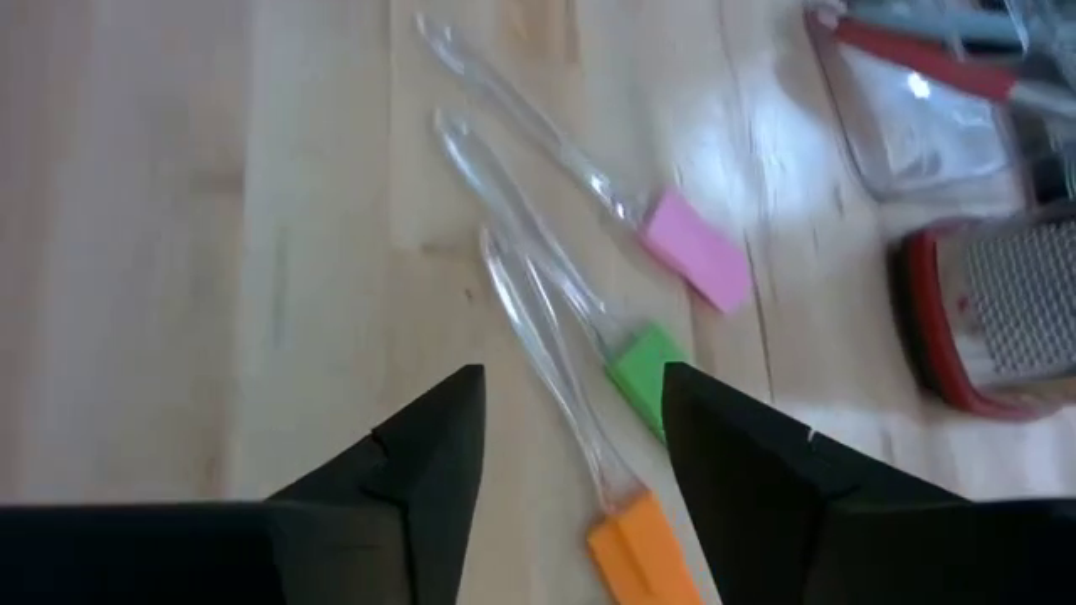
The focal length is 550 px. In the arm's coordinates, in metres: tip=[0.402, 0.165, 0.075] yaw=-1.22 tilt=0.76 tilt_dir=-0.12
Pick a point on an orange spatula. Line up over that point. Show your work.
Orange spatula: pixel (636, 553)
Where the gripper would land: (464, 425)
Error right in the image ≈ 0.068 m
Error up in the image ≈ -0.044 m
Image right, in the arm's axes = (cos(yaw), sin(yaw)) = (cos(-1.22), sin(-1.22)) = (0.344, -0.939)
Image up, in the arm's axes = (-sin(yaw), cos(yaw)) = (0.939, 0.344)
Move = error right × image right + error up × image up = 0.068 × (0.344, -0.939) + (-0.044) × (0.939, 0.344) = (-0.018, -0.079) m
Goal = tip + move = (0.402, 0.165) + (-0.018, -0.079) = (0.384, 0.086) m
Length of the move = √((-0.018)² + (-0.079)²) = 0.081 m
Already lined up (within 0.02 m)? 0.081 ≥ 0.02, so no
